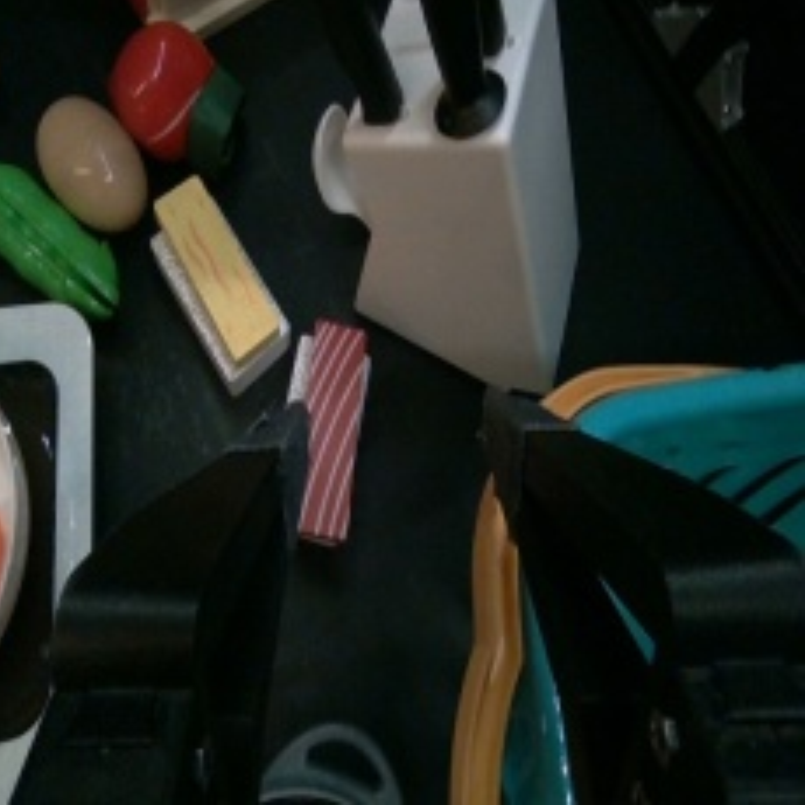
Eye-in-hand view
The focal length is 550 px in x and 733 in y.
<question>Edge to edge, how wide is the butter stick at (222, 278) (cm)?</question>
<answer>4.2 cm</answer>
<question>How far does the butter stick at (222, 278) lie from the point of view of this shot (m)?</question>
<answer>0.268 m</answer>
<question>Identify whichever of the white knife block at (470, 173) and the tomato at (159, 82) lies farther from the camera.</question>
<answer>The tomato</answer>
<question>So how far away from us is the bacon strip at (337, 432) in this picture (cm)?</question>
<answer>25.5 cm</answer>
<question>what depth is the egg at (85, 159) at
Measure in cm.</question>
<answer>27.7 cm</answer>
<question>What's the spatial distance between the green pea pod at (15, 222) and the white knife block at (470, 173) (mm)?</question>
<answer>228 mm</answer>
